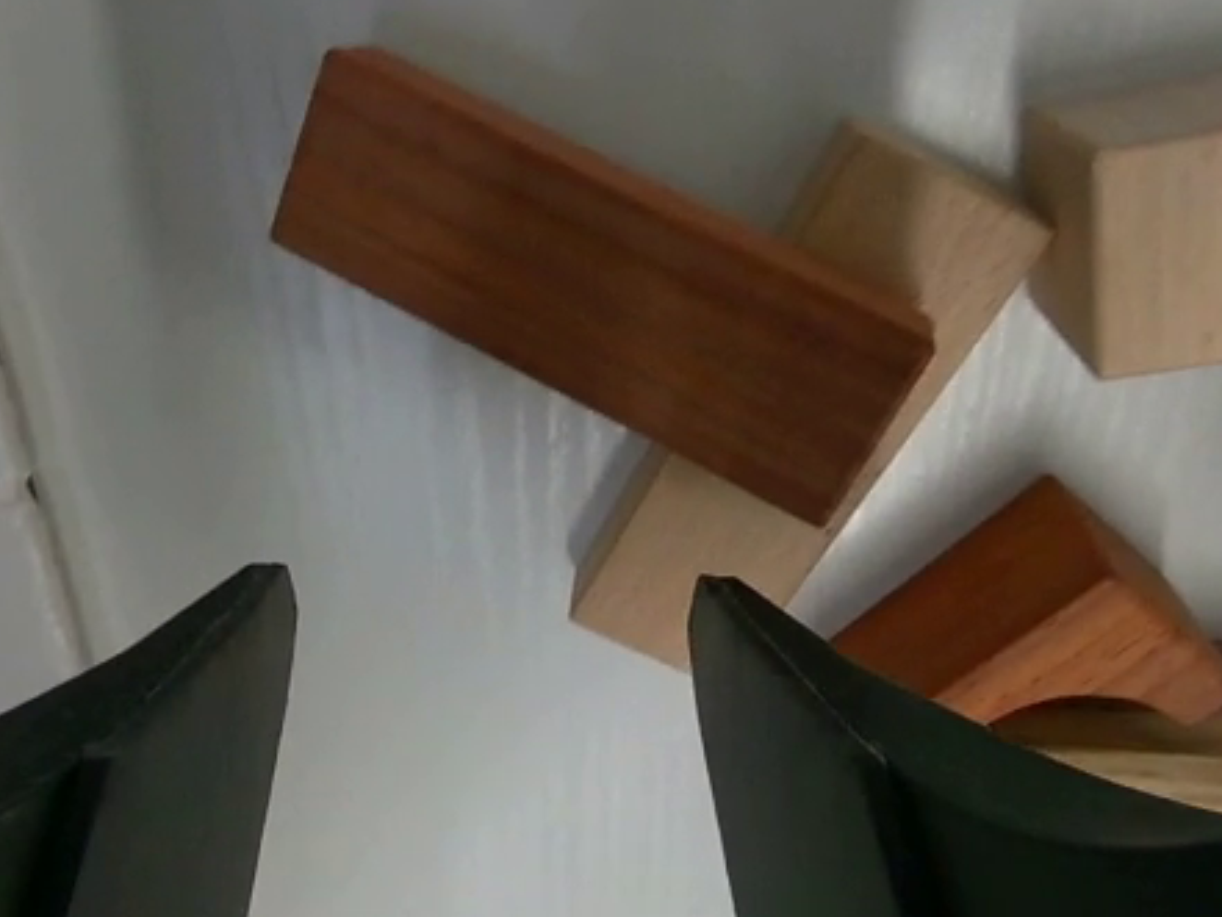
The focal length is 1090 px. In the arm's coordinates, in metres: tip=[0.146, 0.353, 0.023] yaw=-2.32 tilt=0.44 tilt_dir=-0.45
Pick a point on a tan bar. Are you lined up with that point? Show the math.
Tan bar: at (899, 253)
Where the gripper would land: (516, 471)
Error right in the image ≈ 0.054 m
Error up in the image ≈ 0.043 m
Image right, in the arm's axes = (cos(yaw), sin(yaw)) = (cos(-2.32), sin(-2.32)) = (-0.681, -0.732)
Image up, in the arm's axes = (-sin(yaw), cos(yaw)) = (0.732, -0.681)
Move = error right × image right + error up × image up = 0.054 × (-0.681, -0.732) + 0.043 × (0.732, -0.681) = (-0.005, -0.069) m
Goal = tip + move = (0.146, 0.353) + (-0.005, -0.069) = (0.141, 0.284) m
Distance to move = √((-0.005)² + (-0.069)²) = 0.069 m
Lined up (within 0.02 m)? 0.069 ≥ 0.02, so no
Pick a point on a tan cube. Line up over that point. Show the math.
Tan cube: at (1203, 211)
Where the gripper would land: (516, 471)
Error right in the image ≈ 0.084 m
Error up in the image ≈ 0.054 m
Image right, in the arm's axes = (cos(yaw), sin(yaw)) = (cos(-2.32), sin(-2.32)) = (-0.681, -0.732)
Image up, in the arm's axes = (-sin(yaw), cos(yaw)) = (0.732, -0.681)
Move = error right × image right + error up × image up = 0.084 × (-0.681, -0.732) + 0.054 × (0.732, -0.681) = (-0.018, -0.098) m
Goal = tip + move = (0.146, 0.353) + (-0.018, -0.098) = (0.128, 0.255) m
Distance to move = √((-0.018)² + (-0.098)²) = 0.100 m
Lined up before moving (within 0.02 m)? 0.100 ≥ 0.02, so no
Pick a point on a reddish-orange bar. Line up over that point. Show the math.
Reddish-orange bar: at (594, 281)
Where the gripper would land: (516, 471)
Error right in the image ≈ 0.013 m
Error up in the image ≈ 0.041 m
Image right, in the arm's axes = (cos(yaw), sin(yaw)) = (cos(-2.32), sin(-2.32)) = (-0.681, -0.732)
Image up, in the arm's axes = (-sin(yaw), cos(yaw)) = (0.732, -0.681)
Move = error right × image right + error up × image up = 0.013 × (-0.681, -0.732) + 0.041 × (0.732, -0.681) = (0.021, -0.037) m
Goal = tip + move = (0.146, 0.353) + (0.021, -0.037) = (0.167, 0.316) m
Distance to move = √(0.021² + (-0.037)²) = 0.043 m
Lined up before moving (within 0.02 m)? 0.043 ≥ 0.02, so no
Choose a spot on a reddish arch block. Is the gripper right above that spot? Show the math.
Reddish arch block: at (1037, 613)
Where the gripper would land: (516, 471)
Error right in the image ≈ 0.078 m
Error up in the image ≈ -0.006 m
Image right, in the arm's axes = (cos(yaw), sin(yaw)) = (cos(-2.32), sin(-2.32)) = (-0.681, -0.732)
Image up, in the arm's axes = (-sin(yaw), cos(yaw)) = (0.732, -0.681)
Move = error right × image right + error up × image up = 0.078 × (-0.681, -0.732) + (-0.006) × (0.732, -0.681) = (-0.058, -0.053) m
Goal = tip + move = (0.146, 0.353) + (-0.058, -0.053) = (0.088, 0.300) m
Distance to move = √((-0.058)² + (-0.053)²) = 0.079 m
Lined up (within 0.02 m)? 0.079 ≥ 0.02, so no
